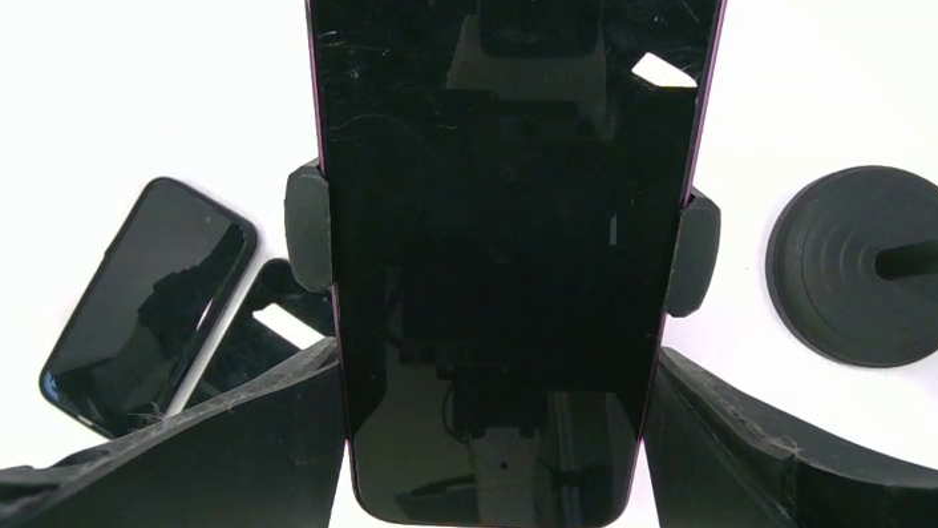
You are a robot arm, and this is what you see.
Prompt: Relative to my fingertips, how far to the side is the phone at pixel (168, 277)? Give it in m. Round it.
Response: left by 0.20 m

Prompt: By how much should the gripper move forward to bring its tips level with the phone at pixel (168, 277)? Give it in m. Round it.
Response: 0.14 m

